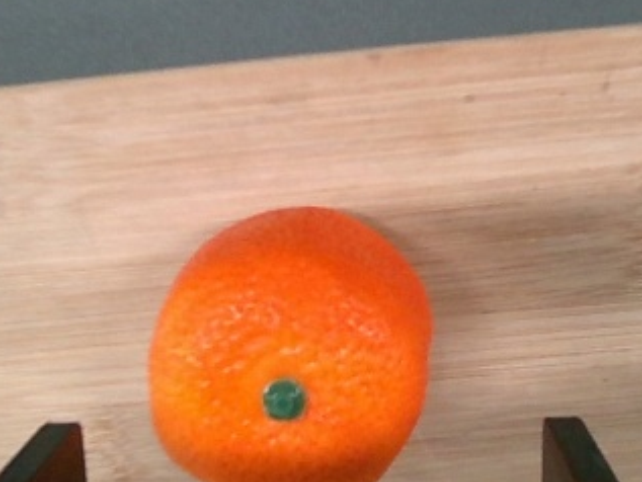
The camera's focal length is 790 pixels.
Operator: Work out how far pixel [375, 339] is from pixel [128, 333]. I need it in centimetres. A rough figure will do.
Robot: ~9cm
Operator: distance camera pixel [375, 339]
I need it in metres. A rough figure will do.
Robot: Maybe 0.17m.
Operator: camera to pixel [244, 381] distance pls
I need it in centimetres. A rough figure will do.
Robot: 17cm.
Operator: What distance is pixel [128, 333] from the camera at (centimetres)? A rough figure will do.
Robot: Approximately 22cm.
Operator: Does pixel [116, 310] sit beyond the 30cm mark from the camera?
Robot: no
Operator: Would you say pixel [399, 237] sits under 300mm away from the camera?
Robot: yes
